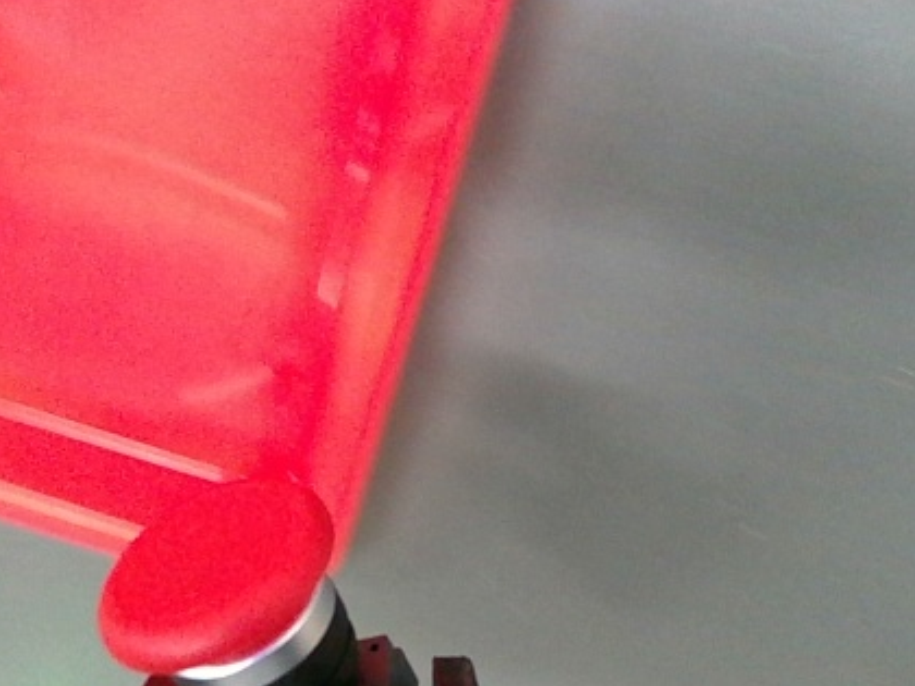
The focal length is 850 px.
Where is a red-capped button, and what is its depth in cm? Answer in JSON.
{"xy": [218, 576], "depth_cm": 12.2}
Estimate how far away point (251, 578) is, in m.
0.121
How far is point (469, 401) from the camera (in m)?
0.263
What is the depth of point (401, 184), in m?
0.215
